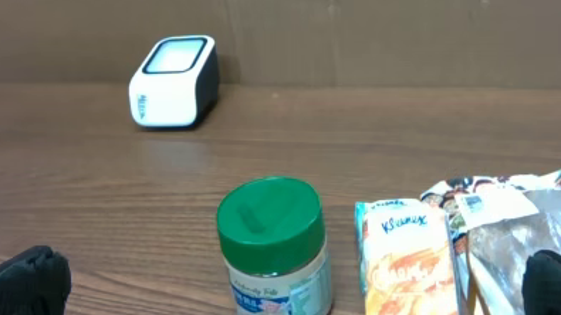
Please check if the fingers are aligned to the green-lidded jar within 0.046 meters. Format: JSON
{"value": false}
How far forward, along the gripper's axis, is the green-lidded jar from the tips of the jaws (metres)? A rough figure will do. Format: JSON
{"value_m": 0.14}
